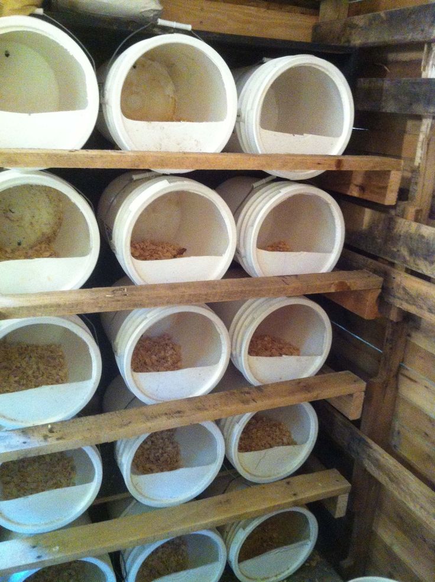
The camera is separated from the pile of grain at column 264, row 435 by 211 cm.
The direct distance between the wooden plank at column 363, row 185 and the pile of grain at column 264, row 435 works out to 73 cm.
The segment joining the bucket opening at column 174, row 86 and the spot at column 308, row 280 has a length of 59 cm.
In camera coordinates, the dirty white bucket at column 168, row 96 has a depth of 190 cm.
